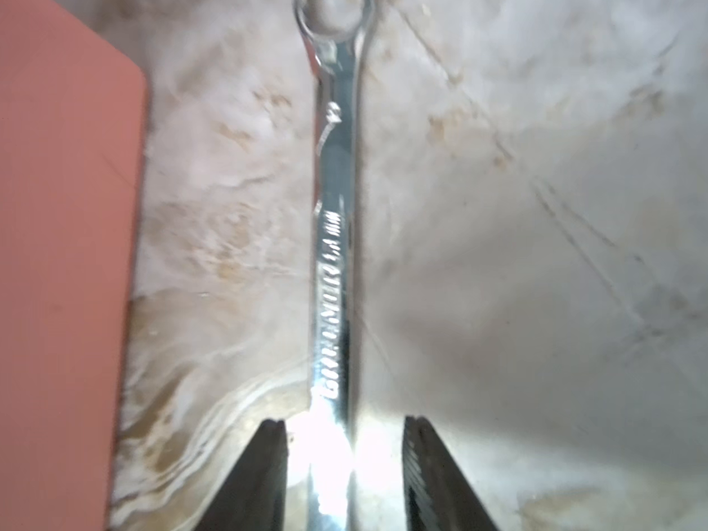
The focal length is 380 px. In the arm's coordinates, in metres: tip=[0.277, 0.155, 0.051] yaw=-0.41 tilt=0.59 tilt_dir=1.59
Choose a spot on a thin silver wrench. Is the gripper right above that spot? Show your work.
Thin silver wrench: pixel (333, 51)
Spot straight below the gripper: (377, 386)
Gap right in the picture ≈ -0.015 m
Gap up in the picture ≈ 0.110 m
Picture right, in the arm's axes = (cos(yaw), sin(yaw)) = (cos(-0.41), sin(-0.41)) = (0.917, -0.399)
Picture up, in the arm's axes = (-sin(yaw), cos(yaw)) = (0.399, 0.917)
Move = gap right · picture right + gap up · picture up = -0.015 · (0.917, -0.399) + 0.110 · (0.399, 0.917) = (0.030, 0.107) m
Target = tip + move = (0.277, 0.155) + (0.030, 0.107) = (0.307, 0.262) m
Distance to move = √(0.030² + 0.107²) = 0.111 m
Lined up (within 0.02 m)? 0.111 ≥ 0.02, so no
